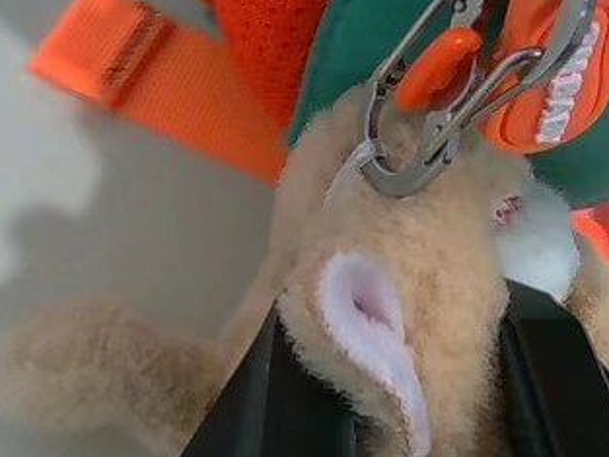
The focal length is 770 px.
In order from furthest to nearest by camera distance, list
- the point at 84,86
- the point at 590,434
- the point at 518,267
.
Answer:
the point at 84,86
the point at 518,267
the point at 590,434

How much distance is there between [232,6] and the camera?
0.375 feet

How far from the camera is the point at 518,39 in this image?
7.1 centimetres

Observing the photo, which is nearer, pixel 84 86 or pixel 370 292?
pixel 370 292

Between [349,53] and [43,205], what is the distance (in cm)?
8.3

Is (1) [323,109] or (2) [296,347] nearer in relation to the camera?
(2) [296,347]

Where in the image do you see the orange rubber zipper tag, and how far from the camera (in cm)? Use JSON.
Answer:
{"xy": [592, 69], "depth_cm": 7.2}

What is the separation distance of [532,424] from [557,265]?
3.6cm

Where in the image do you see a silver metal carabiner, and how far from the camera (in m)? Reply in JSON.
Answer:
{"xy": [477, 70], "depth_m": 0.077}

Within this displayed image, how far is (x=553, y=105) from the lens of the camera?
73 millimetres

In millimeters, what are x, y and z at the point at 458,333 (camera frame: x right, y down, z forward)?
(15, 10, 73)

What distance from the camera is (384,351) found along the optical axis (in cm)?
6.7

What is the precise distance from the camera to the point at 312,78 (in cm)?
11.0

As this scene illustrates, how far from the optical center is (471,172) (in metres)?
0.084

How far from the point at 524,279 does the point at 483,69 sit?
28 millimetres

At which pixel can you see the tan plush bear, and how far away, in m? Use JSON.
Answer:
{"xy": [440, 362], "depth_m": 0.072}

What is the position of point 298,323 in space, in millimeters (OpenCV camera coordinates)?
(0, 8, 68)

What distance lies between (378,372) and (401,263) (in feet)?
0.043

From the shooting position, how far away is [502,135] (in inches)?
2.99

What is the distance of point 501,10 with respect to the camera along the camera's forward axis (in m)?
0.076
